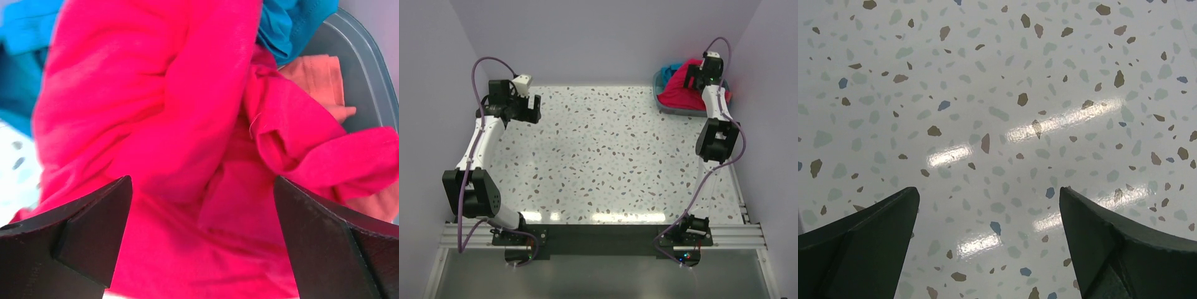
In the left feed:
**Which is nearer in depth, the spot at (230, 241) or the salmon-coral t-shirt at (319, 73)? Reply in plain English.**
In this photo, of the spot at (230, 241) and the salmon-coral t-shirt at (319, 73), the one closer to the camera is the spot at (230, 241).

**Depth reading at the spot at (216, 253)? Roughly is fine. Reply in plain English.**
The depth of the spot at (216, 253) is 7 in.

**Could you check if the spot at (294, 193) is closer to the camera than 7.7 in?**
yes

